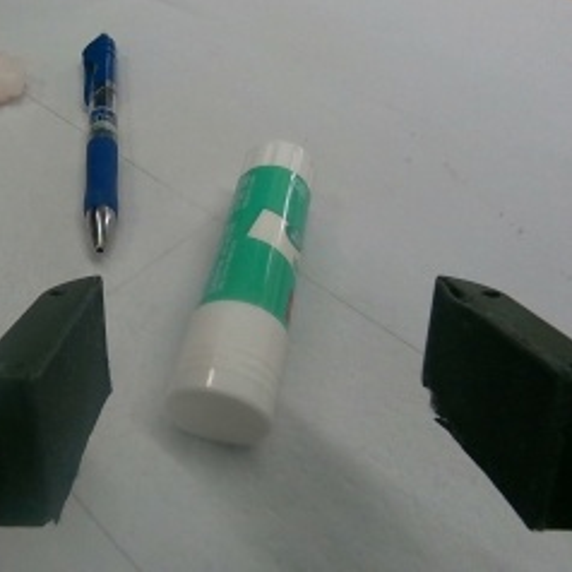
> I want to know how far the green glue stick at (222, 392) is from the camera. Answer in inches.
4.5 in.
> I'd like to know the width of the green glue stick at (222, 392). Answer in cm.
2.2 cm.
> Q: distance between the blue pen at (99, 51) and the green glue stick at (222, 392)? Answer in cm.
19.2 cm.
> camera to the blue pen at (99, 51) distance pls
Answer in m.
0.241 m.
